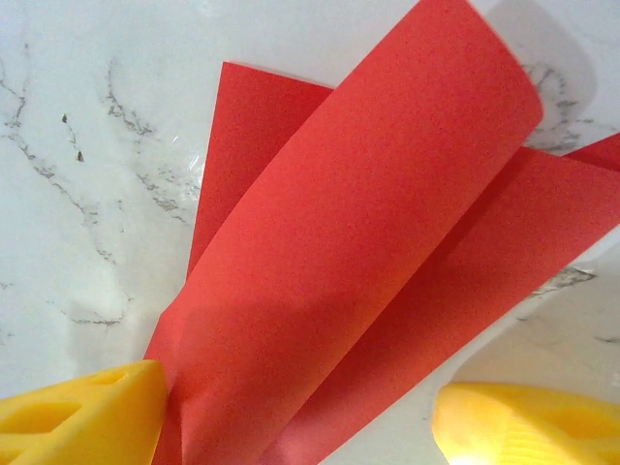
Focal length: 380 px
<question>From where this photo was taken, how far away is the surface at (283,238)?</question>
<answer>Roughly 6.9 cm.</answer>
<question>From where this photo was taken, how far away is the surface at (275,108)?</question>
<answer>Roughly 7.3 cm.</answer>
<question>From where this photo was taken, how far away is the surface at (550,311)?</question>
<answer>Roughly 6.9 cm.</answer>
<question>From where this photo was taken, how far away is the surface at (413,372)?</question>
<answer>Roughly 7.9 cm.</answer>
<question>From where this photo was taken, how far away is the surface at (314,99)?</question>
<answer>Roughly 7.0 cm.</answer>
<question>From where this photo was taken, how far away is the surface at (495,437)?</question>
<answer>Roughly 7.3 cm.</answer>
